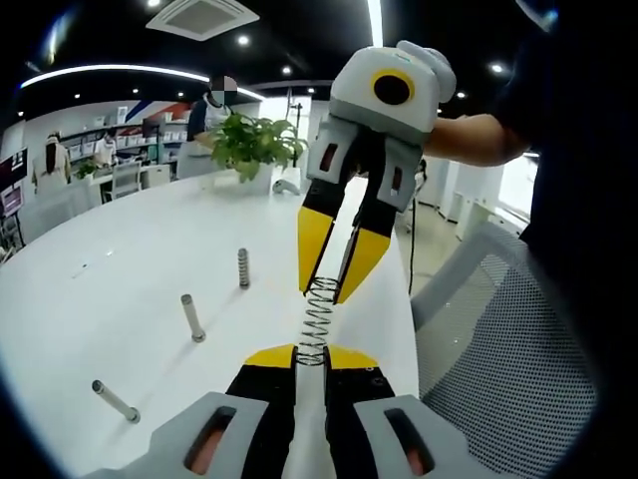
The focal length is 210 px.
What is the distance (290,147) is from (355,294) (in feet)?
2.28

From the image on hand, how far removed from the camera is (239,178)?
0.71m

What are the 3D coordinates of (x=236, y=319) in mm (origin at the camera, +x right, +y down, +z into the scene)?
(-93, 84, 224)

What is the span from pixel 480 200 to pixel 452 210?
2.678 ft

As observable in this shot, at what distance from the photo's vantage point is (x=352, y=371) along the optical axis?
74mm

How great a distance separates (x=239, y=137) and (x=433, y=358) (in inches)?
32.45

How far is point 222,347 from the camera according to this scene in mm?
184

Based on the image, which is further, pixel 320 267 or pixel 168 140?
pixel 168 140

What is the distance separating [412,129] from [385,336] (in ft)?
0.70

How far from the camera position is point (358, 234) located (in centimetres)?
11.9

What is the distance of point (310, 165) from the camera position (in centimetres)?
12.9

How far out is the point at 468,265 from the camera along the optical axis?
23.0 centimetres

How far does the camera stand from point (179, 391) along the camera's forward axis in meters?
0.12

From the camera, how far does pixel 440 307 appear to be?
0.840 ft

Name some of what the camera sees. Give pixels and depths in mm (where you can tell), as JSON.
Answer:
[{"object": "spring", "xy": [316, 321]}, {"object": "potted plant", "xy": [254, 145], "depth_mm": 678}]

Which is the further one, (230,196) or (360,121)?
(230,196)

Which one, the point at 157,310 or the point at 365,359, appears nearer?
the point at 365,359

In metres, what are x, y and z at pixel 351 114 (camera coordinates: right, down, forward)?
(0.025, -0.095, 0.128)
